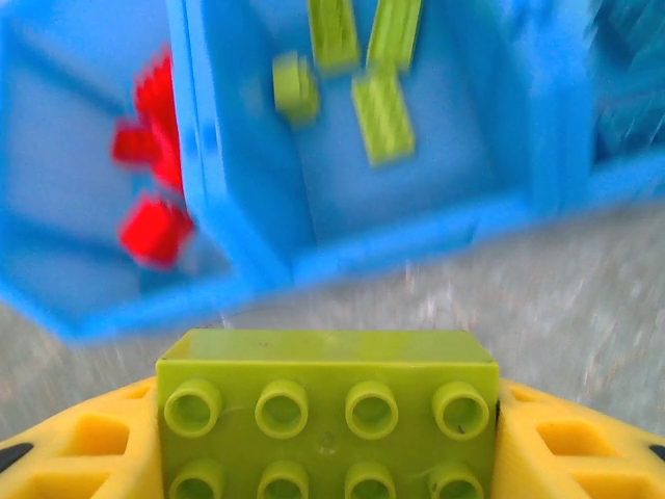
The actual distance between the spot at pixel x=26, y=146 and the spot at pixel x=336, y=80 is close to 21.5 cm.
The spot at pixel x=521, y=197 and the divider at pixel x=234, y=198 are 13.8 cm apart.
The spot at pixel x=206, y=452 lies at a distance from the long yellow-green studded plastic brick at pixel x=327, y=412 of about 2.1 cm.
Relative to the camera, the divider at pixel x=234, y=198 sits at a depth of 18.8 cm.
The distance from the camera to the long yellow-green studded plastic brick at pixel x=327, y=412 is 7.1 cm.
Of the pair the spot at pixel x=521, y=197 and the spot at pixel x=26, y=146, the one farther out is the spot at pixel x=26, y=146.
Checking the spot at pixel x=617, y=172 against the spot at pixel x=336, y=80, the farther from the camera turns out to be the spot at pixel x=336, y=80.
